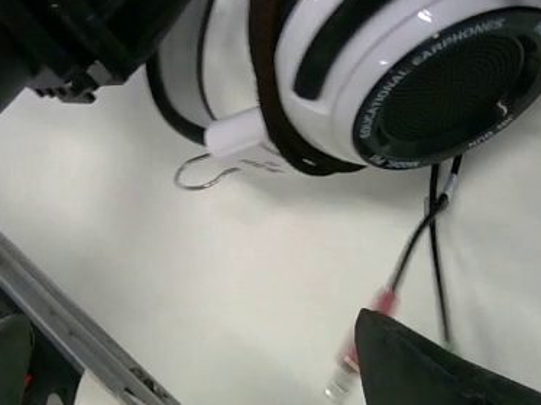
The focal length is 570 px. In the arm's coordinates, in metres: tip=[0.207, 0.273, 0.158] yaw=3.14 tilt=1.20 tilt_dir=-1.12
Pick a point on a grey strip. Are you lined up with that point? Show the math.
Grey strip: pixel (154, 399)
Going straight down, the gripper lands at: (431, 319)
Offset right in the image ≈ -0.196 m
Offset up in the image ≈ -0.051 m
Image right, in the arm's axes = (cos(yaw), sin(yaw)) = (cos(3.14), sin(3.14)) = (-1.000, 0.002)
Image up, in the arm's axes = (-sin(yaw), cos(yaw)) = (-0.002, -1.000)
Move = offset right × image right + offset up × image up = -0.196 × (-1.000, 0.002) + (-0.051) × (-0.002, -1.000) = (0.196, 0.051) m
New position = tip + move = (0.207, 0.273) + (0.196, 0.051) = (0.403, 0.324) m
Length of the move = √(0.196² + 0.051²) = 0.203 m
Lined up (within 0.02 m)? 0.203 ≥ 0.02, so no
